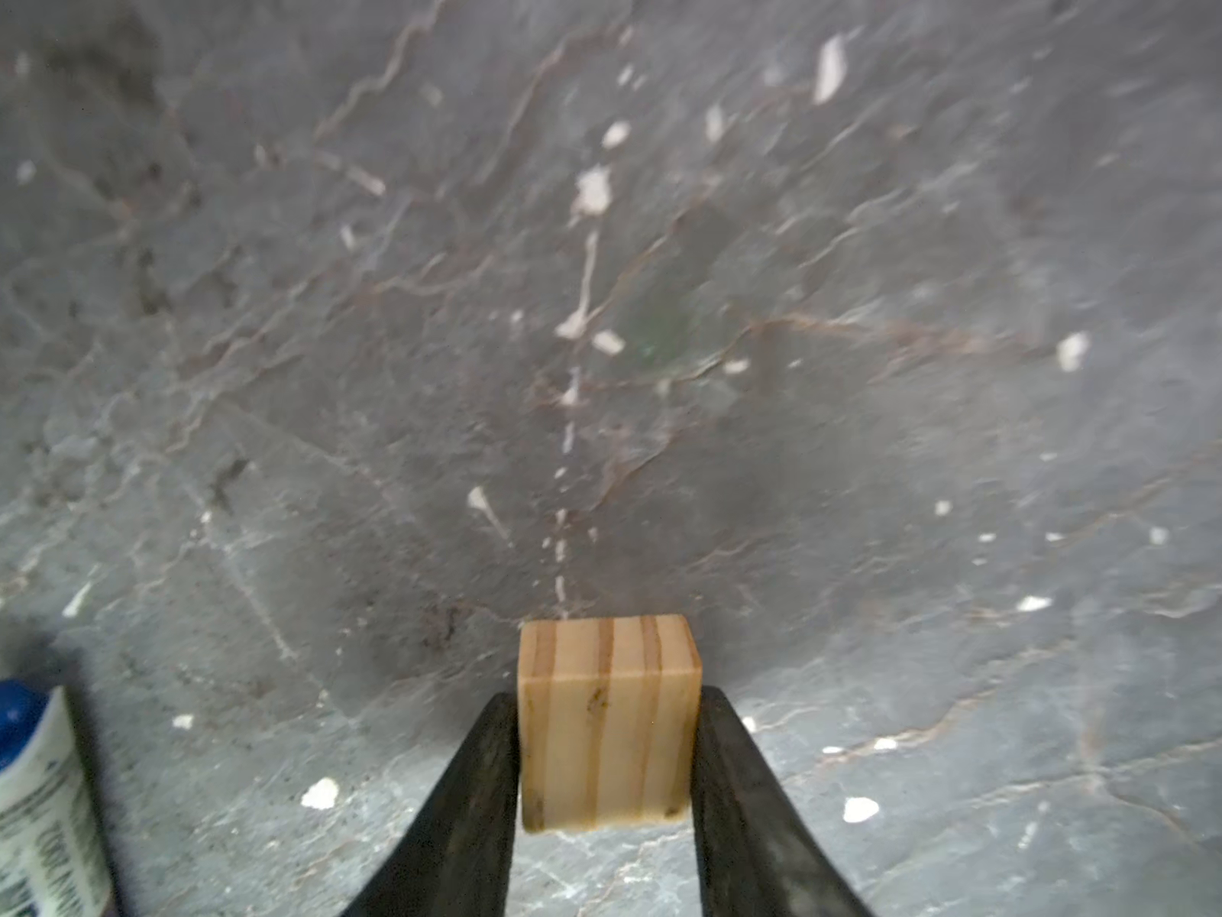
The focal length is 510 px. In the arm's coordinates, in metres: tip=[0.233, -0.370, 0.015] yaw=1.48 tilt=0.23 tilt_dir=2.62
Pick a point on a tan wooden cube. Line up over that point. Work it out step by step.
Tan wooden cube: at (607, 673)
Spot straight below the gripper: (599, 731)
Offset right in the picture ≈ 0.002 m
Offset up in the picture ≈ 0.016 m
Picture right, in the arm's axes = (cos(yaw), sin(yaw)) = (cos(1.48), sin(1.48)) = (0.091, 0.996)
Picture up, in the arm's axes = (-sin(yaw), cos(yaw)) = (-0.996, 0.091)
Move = offset right * picture right + offset up * picture up = 0.002 * (0.091, 0.996) + 0.016 * (-0.996, 0.091) = (-0.016, 0.003) m
Target = tip + move = (0.233, -0.370) + (-0.016, 0.003) = (0.217, -0.367) m
Distance to move = sqrt((-0.016)^2 + 0.003^2) = 0.016 m
Lined up already (within 0.02 m)? 0.016 < 0.02, so yes
